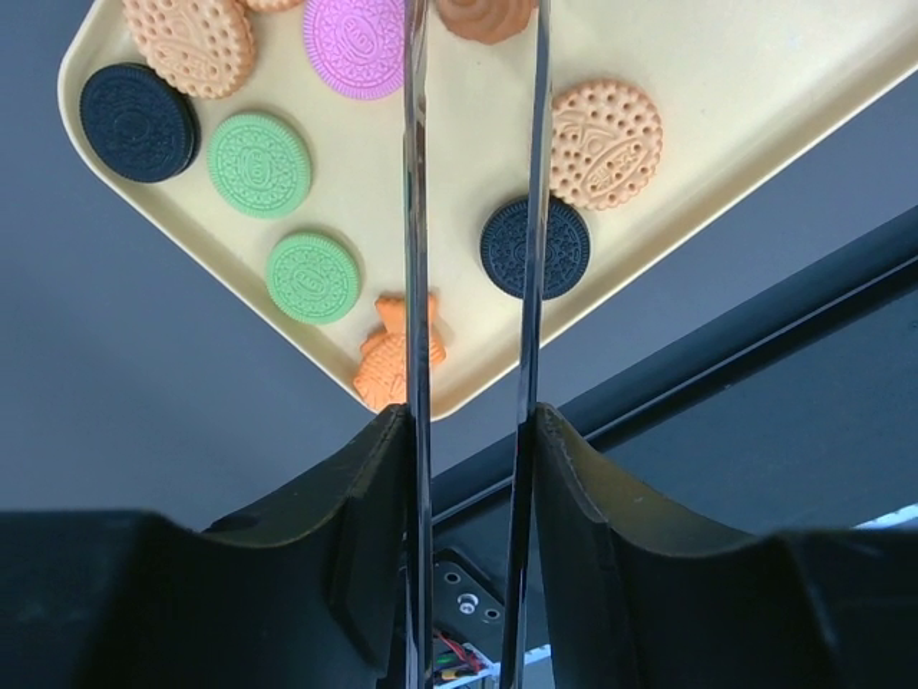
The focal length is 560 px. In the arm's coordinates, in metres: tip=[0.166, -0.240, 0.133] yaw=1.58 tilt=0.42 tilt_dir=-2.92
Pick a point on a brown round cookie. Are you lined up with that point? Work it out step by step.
Brown round cookie: pixel (607, 128)
Going straight down, the gripper lands at: (495, 282)
Error right in the image ≈ 0.042 m
Error up in the image ≈ 0.063 m
Image right, in the arm's axes = (cos(yaw), sin(yaw)) = (cos(1.58), sin(1.58)) = (-0.009, 1.000)
Image up, in the arm's axes = (-sin(yaw), cos(yaw)) = (-1.000, -0.009)
Move = error right × image right + error up × image up = 0.042 × (-0.009, 1.000) + 0.063 × (-1.000, -0.009) = (-0.063, 0.041) m
Target = tip + move = (0.166, -0.240) + (-0.063, 0.041) = (0.103, -0.199) m
Length of the move = √((-0.063)² + 0.041²) = 0.075 m
Lined up (within 0.02 m)? 0.075 ≥ 0.02, so no
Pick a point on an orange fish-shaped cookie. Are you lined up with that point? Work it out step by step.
Orange fish-shaped cookie: pixel (380, 383)
Going straight down, the gripper lands at: (495, 282)
Error right in the image ≈ -0.054 m
Error up in the image ≈ -0.053 m
Image right, in the arm's axes = (cos(yaw), sin(yaw)) = (cos(1.58), sin(1.58)) = (-0.009, 1.000)
Image up, in the arm's axes = (-sin(yaw), cos(yaw)) = (-1.000, -0.009)
Move = error right × image right + error up × image up = -0.054 × (-0.009, 1.000) + (-0.053) × (-1.000, -0.009) = (0.053, -0.054) m
Target = tip + move = (0.166, -0.240) + (0.053, -0.054) = (0.219, -0.294) m
Length of the move = √(0.053² + (-0.054)²) = 0.076 m
Lined up (within 0.02 m)? 0.076 ≥ 0.02, so no
